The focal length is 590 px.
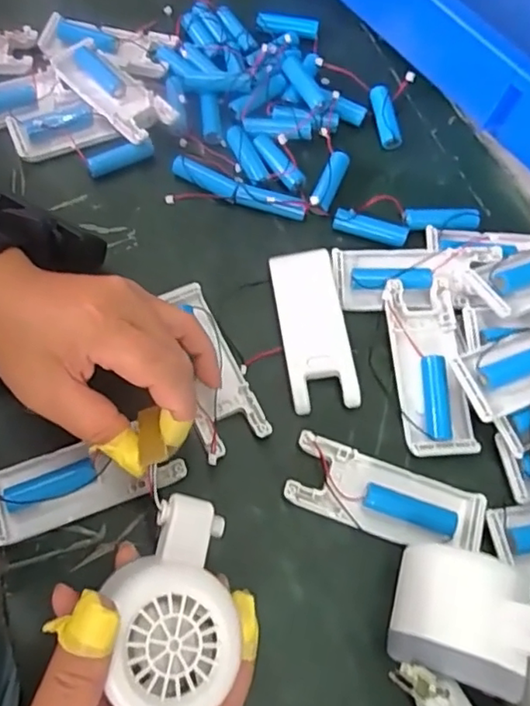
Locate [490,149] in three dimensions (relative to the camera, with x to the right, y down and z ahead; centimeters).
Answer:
(16.6, -15.3, 45.0)

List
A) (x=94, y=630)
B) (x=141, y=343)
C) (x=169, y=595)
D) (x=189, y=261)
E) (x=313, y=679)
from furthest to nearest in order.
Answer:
(x=189, y=261), (x=313, y=679), (x=141, y=343), (x=169, y=595), (x=94, y=630)

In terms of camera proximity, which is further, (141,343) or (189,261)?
(189,261)

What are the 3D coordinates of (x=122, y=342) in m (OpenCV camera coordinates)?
(-0.065, -0.005, 0.265)

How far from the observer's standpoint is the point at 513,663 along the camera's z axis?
278 mm

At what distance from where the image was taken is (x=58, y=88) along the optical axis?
0.422 meters

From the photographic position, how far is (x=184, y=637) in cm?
24.0

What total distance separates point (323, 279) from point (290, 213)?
2.40 inches

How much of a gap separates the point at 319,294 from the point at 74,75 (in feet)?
0.822

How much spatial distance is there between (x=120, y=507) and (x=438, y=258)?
248mm

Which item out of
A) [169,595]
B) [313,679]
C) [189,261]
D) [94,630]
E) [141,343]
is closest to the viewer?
[94,630]

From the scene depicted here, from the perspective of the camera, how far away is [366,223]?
16.04 inches

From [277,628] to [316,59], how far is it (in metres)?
0.393

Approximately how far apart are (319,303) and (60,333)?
17.2 centimetres

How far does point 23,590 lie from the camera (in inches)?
12.17

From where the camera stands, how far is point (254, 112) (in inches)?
17.30

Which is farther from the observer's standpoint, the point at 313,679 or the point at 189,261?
the point at 189,261

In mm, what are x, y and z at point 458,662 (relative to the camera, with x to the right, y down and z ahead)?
(81, 132, 275)

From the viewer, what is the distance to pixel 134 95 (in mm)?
419

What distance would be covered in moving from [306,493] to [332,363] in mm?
77

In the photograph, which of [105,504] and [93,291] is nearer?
[93,291]

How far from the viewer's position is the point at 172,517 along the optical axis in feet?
0.888

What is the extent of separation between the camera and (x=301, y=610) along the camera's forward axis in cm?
32.8
